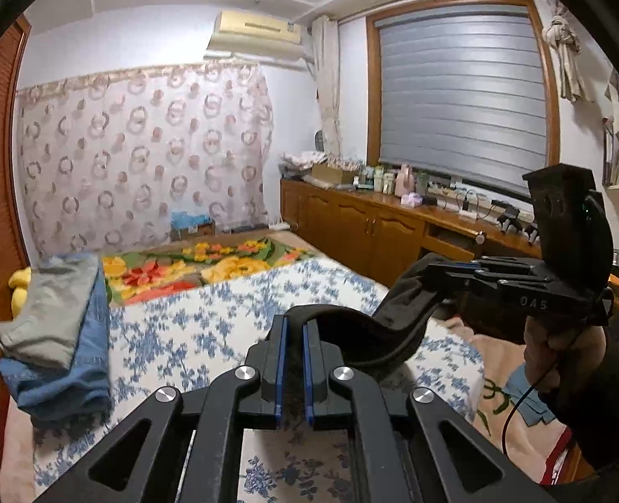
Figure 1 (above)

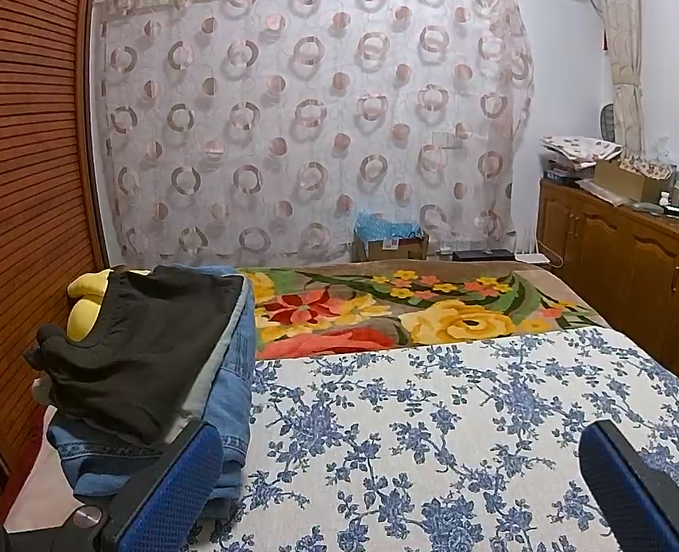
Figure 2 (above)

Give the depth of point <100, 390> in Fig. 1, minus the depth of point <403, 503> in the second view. -11.5 cm
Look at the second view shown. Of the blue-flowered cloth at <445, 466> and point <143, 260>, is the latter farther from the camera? yes
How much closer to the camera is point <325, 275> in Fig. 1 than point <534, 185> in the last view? 157.5 cm
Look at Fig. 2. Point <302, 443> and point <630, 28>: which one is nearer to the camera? point <302, 443>
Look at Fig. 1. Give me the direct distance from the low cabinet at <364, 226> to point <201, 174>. approx. 133.3 cm
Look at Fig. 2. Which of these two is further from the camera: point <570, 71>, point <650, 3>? point <570, 71>
